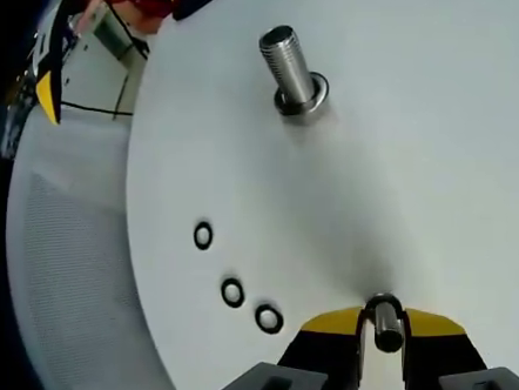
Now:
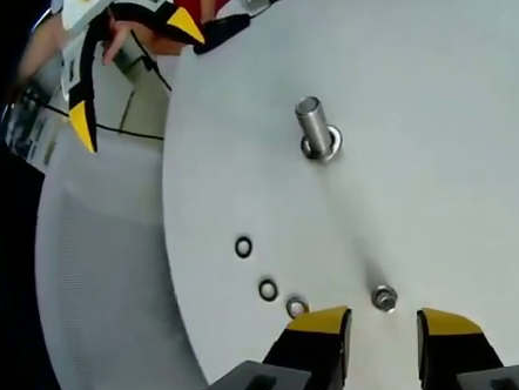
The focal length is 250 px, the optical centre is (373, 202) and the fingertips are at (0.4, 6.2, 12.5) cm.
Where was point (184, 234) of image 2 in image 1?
[146, 220]
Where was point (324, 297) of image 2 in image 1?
[303, 305]
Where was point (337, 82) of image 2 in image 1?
[327, 41]
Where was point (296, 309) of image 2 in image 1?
[267, 317]
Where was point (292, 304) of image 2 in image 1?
[263, 312]
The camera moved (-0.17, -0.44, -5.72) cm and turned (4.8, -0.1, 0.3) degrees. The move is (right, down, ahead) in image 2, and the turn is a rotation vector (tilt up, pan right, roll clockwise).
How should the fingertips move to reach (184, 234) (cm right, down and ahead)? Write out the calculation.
In image 1: (146, 220)
Lens distortion: too large to triangulate
Depth by eye ≈ 20.1 cm
Right of the camera ≈ -19.3 cm
Down from the camera ≈ 3.2 cm
From the fingertips = (right, down, depth) − fingertips = (-19.3, 3.2, 20.1) − (0.4, 6.2, 12.5) = (-19.7, -3.0, 7.6) cm
Is that point where the fingertips would close? no
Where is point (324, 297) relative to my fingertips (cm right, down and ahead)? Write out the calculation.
In image 1: (303, 305)
Lens distortion: significant, but it mostly cancels in the depth
With the camera's turn undone = (303, 305) rotated by (-4.8, 0.1, -0.3) degrees = (301, 331)
Disparity in y = 331 − 297 = 34 px
Pixels from centre = 331 − 202 = 129 px
Depth = (focal length × move down − pixels from centre × move ahead) ÷ disparity = (250 × (-0.44) − 129 × (-5.72)) ÷ 34 = (-110 − (-737.88)) ÷ 34 = 627.88 ÷ 34 = 18.5 cm
Right of the camera ≈ -3.8 cm
Down from the camera ≈ 7.5 cm
From the fingertips = (right, down, depth) − fingertips = (-3.8, 7.5, 18.5) − (0.4, 6.2, 12.5) = (-4.2, 1.3, 6.0) cm
Is that point where the fingertips would close? no
